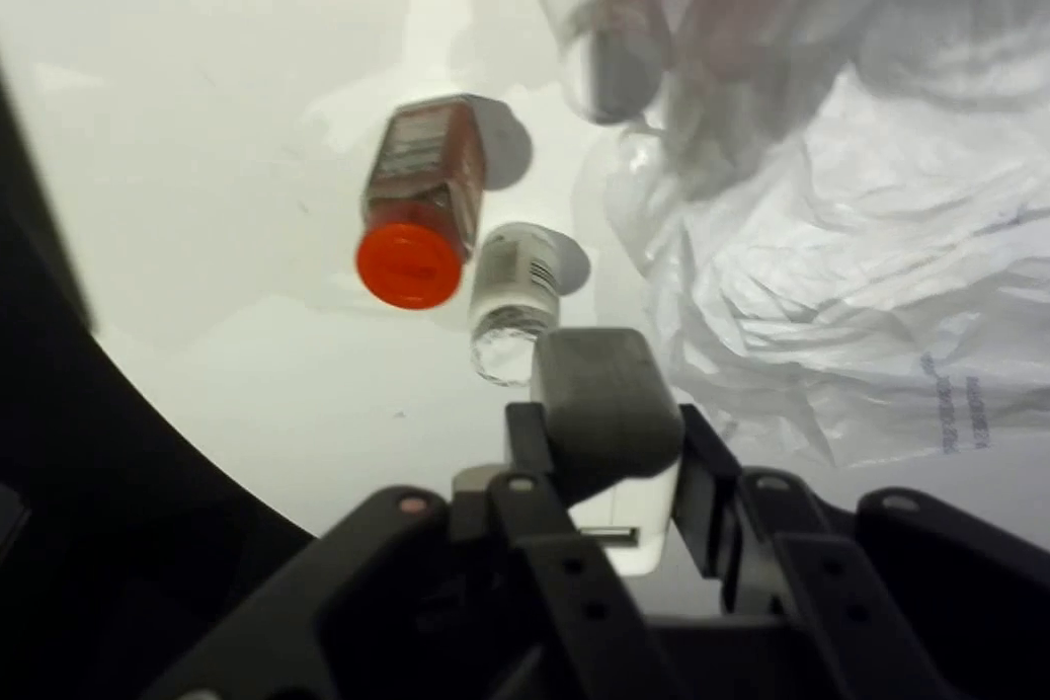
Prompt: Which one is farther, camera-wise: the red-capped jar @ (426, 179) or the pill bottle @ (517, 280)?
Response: The pill bottle.

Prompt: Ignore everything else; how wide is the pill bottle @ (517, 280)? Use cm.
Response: Approx. 4.3 centimetres.

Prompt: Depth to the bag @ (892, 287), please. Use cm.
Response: Approx. 39.6 centimetres.

